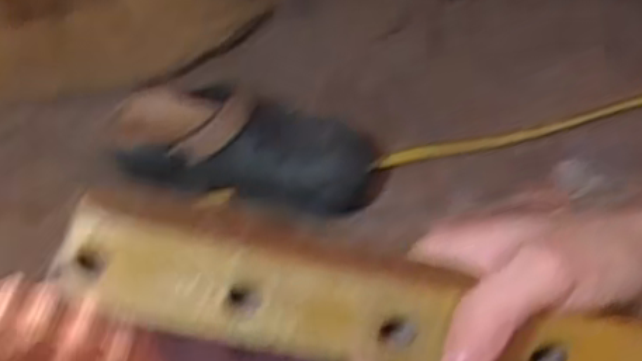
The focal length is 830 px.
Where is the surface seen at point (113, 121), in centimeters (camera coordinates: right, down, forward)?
(-17.0, -4.9, 66.8)

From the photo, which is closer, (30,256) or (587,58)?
(30,256)

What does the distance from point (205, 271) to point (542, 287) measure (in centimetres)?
11.9

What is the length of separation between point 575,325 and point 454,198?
380 millimetres

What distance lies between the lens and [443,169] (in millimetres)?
708

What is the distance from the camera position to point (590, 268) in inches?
12.36

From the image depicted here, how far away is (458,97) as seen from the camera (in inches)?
30.68

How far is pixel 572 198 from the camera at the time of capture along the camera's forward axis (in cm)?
70.6

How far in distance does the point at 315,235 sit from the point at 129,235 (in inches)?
15.18

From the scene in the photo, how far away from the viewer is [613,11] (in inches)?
33.29

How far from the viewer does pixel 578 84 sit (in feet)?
2.681

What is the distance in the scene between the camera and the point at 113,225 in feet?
0.960

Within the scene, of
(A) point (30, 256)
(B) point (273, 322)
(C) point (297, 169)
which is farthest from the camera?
(C) point (297, 169)

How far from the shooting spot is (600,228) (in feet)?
1.070

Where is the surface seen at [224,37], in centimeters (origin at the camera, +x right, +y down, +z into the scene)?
(-9.6, -14.0, 81.6)

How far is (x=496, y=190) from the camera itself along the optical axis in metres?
0.709

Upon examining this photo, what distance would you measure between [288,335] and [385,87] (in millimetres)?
482

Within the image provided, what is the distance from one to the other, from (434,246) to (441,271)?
1.4 cm

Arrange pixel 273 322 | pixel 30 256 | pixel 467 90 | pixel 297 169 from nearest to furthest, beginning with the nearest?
pixel 273 322, pixel 30 256, pixel 297 169, pixel 467 90

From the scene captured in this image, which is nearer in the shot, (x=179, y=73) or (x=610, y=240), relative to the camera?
(x=610, y=240)

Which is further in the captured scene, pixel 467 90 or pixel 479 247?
pixel 467 90

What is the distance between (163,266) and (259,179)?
34.2 cm

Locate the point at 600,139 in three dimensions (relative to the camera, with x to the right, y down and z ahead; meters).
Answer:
(0.230, -0.033, 0.748)
